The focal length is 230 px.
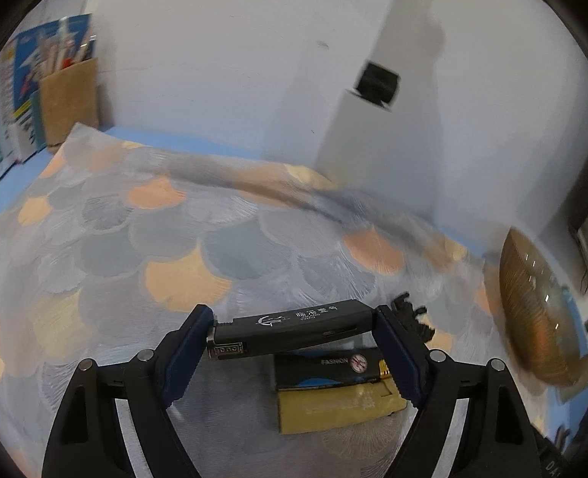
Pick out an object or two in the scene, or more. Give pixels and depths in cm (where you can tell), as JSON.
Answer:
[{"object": "dark grey lighter", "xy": [289, 329], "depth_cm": 10.6}, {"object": "ribbed brown bowl", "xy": [532, 314]}, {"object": "patterned cloth", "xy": [141, 257], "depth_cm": 15.3}]

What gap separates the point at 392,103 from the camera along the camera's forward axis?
0.21 m

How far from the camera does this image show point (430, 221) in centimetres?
30.3

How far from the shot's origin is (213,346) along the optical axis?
94mm

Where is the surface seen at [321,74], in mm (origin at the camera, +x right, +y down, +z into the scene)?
(32, -187, 219)

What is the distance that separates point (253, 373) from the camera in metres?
0.12

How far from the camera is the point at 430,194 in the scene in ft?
0.90

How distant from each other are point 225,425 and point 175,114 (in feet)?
1.14

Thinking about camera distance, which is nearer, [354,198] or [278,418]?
[278,418]

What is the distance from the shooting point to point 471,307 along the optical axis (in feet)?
0.70

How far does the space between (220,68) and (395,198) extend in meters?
0.28

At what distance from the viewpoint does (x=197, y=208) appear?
20.7 centimetres

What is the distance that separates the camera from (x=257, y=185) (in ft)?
0.76

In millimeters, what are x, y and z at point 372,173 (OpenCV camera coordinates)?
(97, -81, 271)

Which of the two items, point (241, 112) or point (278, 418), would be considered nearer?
point (278, 418)

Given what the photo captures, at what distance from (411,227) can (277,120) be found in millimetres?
206

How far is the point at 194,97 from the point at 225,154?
9.5cm

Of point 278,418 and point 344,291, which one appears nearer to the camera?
point 278,418
